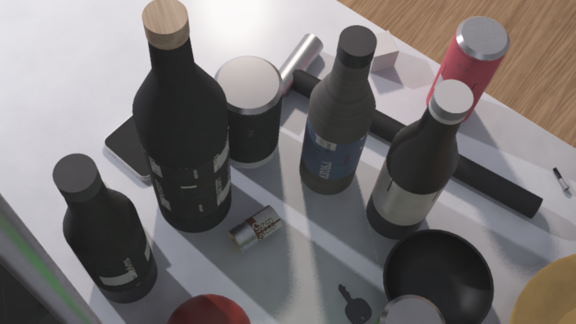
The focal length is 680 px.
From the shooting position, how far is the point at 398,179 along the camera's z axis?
1.971 feet

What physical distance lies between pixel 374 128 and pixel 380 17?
0.966 metres

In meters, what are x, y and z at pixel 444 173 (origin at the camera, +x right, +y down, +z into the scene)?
(0.133, 0.010, 0.581)

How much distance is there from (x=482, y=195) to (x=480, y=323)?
0.494 ft

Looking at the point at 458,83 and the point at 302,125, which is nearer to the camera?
the point at 458,83

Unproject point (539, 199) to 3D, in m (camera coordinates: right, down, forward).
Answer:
(0.261, 0.039, 0.711)

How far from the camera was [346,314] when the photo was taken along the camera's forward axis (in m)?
0.669

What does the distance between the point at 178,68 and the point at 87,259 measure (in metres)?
0.180

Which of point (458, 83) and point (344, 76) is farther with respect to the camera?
point (344, 76)

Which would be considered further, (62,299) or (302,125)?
(302,125)

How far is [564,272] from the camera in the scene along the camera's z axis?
68.3 cm

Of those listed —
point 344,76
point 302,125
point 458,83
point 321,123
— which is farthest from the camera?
point 302,125

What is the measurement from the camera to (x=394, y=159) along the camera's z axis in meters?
0.592

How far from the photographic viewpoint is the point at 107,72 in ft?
2.561

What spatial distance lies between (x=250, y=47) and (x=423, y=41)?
0.910 meters

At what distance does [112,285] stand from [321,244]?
8.41 inches

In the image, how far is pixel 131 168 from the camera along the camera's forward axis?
2.362 ft

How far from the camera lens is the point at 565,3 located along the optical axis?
170.3 cm

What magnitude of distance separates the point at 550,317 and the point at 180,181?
38.6 centimetres

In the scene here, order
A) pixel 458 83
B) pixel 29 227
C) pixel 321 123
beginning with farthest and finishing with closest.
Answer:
pixel 29 227 > pixel 321 123 > pixel 458 83

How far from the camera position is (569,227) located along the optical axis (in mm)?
726

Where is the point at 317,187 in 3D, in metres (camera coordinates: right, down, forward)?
(0.031, 0.027, 0.715)

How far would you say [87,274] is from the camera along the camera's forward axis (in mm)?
675
